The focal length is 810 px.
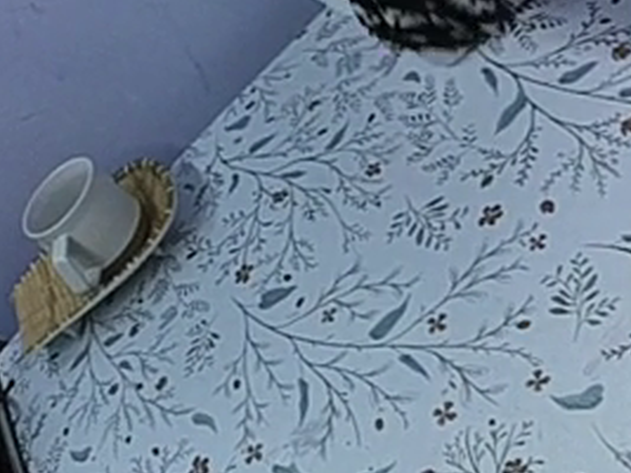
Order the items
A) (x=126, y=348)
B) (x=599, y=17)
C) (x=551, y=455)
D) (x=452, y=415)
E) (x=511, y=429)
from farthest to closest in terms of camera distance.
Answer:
(x=126, y=348)
(x=599, y=17)
(x=452, y=415)
(x=511, y=429)
(x=551, y=455)

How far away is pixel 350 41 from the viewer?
0.75 meters

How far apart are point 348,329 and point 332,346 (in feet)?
0.05

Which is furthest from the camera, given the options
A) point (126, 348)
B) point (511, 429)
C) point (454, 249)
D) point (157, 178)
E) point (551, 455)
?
point (157, 178)

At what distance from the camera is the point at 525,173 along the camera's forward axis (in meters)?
0.50

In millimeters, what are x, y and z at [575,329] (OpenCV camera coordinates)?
(136, 51, 408)

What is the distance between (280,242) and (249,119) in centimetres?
19.9

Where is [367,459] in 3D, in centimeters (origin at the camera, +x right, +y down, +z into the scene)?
(2.8, 12.5, 43.9)

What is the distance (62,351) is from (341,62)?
37.0 cm

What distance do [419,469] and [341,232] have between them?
211mm

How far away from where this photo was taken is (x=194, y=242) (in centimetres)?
69.1

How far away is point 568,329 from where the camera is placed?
1.351ft

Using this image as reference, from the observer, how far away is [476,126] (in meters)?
0.56

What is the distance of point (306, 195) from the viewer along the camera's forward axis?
0.64m

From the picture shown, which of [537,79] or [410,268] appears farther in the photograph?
[537,79]

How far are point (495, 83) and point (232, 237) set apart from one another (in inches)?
9.60

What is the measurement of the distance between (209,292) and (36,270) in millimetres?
245

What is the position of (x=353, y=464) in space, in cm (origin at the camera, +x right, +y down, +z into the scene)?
(2.0, 12.8, 44.2)

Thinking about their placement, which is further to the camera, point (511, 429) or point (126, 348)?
point (126, 348)

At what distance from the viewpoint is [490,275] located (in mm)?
469

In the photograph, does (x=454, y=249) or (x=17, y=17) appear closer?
(x=454, y=249)

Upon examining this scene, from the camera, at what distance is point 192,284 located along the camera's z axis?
0.65 m

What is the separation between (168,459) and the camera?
0.54 m
